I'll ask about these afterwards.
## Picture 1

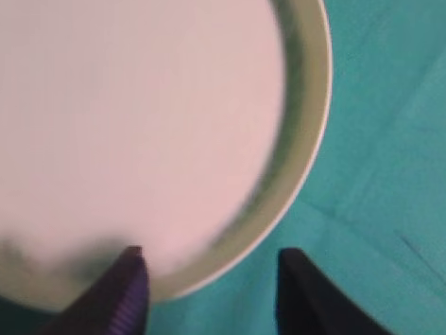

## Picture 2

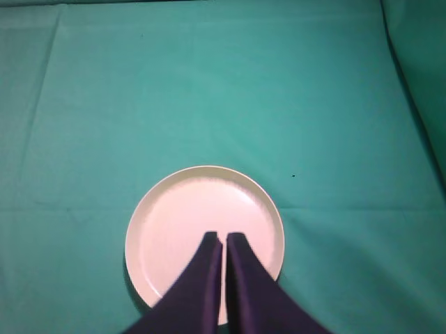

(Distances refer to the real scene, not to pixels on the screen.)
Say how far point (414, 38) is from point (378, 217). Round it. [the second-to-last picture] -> 9 cm
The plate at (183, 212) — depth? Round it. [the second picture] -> 44 cm
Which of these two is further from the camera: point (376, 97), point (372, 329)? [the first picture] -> Point (376, 97)
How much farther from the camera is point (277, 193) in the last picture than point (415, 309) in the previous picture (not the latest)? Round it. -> 23 cm
